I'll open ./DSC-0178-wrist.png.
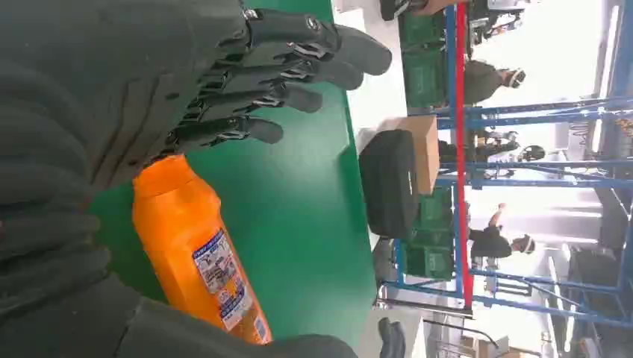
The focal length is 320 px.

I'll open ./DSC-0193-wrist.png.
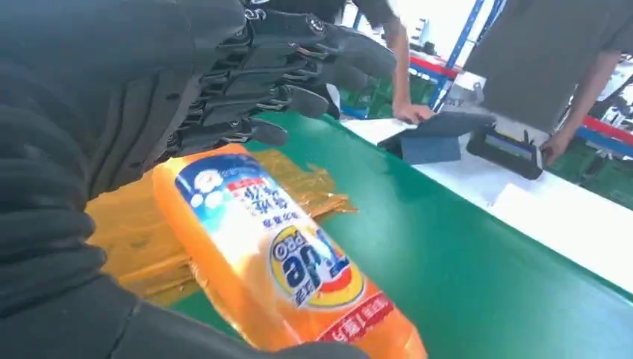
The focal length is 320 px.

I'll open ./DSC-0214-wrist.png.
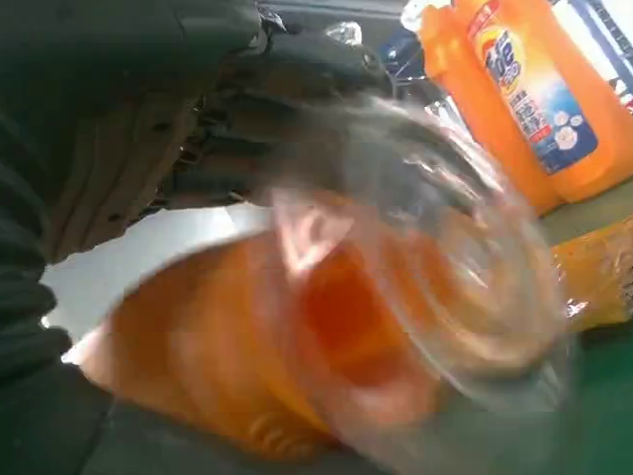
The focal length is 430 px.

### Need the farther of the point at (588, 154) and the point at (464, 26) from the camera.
point at (464, 26)

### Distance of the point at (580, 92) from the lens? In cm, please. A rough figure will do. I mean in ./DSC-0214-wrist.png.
36

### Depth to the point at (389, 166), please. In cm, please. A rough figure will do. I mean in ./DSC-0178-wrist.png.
82

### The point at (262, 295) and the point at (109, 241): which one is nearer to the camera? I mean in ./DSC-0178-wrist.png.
point at (109, 241)

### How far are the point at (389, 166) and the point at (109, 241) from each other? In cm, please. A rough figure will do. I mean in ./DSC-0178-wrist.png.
66

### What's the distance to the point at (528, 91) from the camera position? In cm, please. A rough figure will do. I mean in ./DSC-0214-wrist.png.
39

